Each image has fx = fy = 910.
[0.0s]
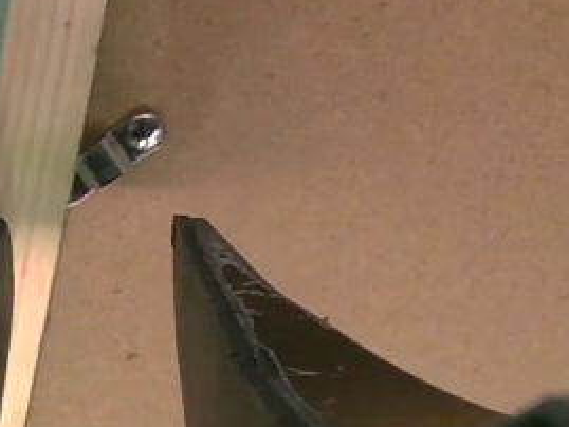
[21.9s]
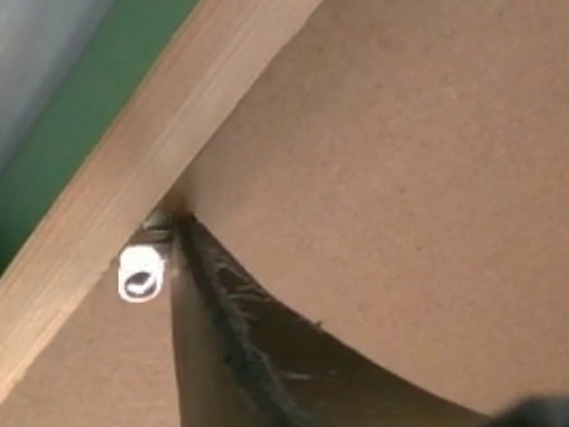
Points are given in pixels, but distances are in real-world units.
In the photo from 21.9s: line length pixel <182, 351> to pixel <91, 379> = 2.1 inches
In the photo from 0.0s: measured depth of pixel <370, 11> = 6.5 inches
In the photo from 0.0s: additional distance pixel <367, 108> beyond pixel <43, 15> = 1.3 inches
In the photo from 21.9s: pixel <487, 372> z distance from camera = 8.5 inches
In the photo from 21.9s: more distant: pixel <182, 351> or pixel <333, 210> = Pixel <333, 210>
